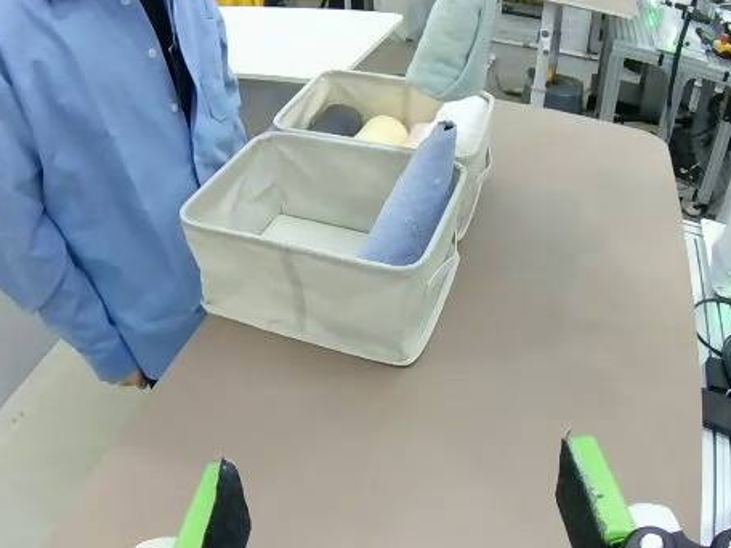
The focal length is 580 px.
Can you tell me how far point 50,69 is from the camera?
561 millimetres

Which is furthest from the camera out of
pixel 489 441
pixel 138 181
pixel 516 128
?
pixel 516 128

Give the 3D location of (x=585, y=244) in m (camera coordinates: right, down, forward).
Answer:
(0.317, -0.044, 0.795)

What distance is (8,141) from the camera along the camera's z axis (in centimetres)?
56.6

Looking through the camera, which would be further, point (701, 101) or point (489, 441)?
point (701, 101)

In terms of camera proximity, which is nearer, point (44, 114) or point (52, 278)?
point (44, 114)

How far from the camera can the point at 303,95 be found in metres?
0.855

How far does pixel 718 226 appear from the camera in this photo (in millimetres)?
1063

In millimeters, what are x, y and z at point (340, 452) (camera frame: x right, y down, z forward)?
(-23, 174, 548)

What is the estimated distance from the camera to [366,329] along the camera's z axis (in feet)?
1.994

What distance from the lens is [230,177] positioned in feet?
2.312

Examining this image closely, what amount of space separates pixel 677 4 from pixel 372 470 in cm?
280.1

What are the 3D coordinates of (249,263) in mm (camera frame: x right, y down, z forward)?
(-123, -11, 608)

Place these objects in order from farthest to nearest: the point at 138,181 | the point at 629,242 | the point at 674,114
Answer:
the point at 674,114 → the point at 629,242 → the point at 138,181

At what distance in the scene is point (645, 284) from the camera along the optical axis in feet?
2.408

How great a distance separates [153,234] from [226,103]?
0.220 m

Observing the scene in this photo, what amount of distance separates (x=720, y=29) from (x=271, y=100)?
2.293m

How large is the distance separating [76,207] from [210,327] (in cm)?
23.8

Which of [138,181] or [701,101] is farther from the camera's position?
[701,101]

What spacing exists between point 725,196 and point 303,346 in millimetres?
2404

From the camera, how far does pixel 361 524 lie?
0.490 metres

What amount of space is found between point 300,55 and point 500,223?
2.721ft

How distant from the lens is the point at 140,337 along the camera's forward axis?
32.53 inches
